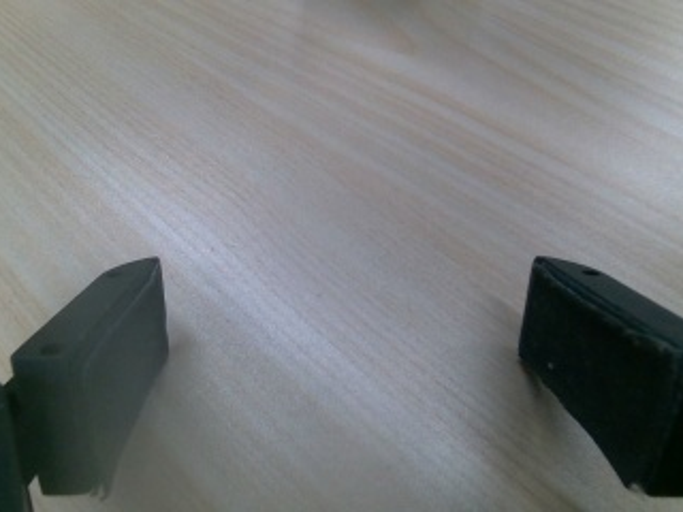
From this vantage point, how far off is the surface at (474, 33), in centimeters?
approximately 16.2 centimeters
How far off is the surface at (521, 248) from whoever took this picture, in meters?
approximately 0.123 meters
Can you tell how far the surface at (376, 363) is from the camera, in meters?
approximately 0.107 meters
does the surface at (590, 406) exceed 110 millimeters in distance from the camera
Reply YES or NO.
NO
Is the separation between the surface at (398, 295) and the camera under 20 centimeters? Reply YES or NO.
YES
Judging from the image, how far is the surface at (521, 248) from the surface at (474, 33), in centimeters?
approximately 8.4 centimeters
